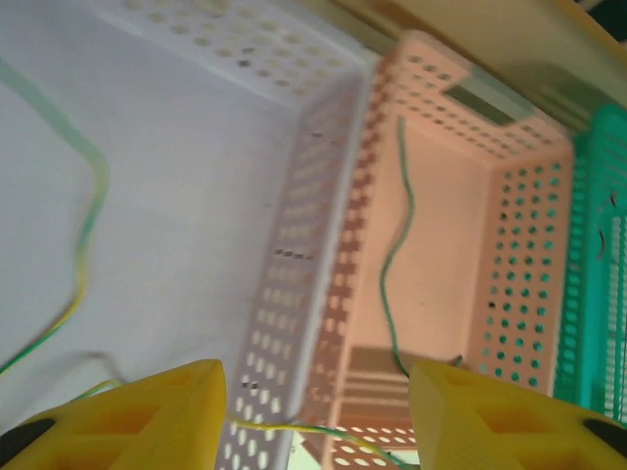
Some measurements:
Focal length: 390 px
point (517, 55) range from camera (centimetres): 37
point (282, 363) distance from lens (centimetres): 22
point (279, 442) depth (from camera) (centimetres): 20
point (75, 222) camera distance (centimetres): 23
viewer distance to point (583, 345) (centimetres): 30
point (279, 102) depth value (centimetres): 30
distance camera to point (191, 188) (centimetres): 26
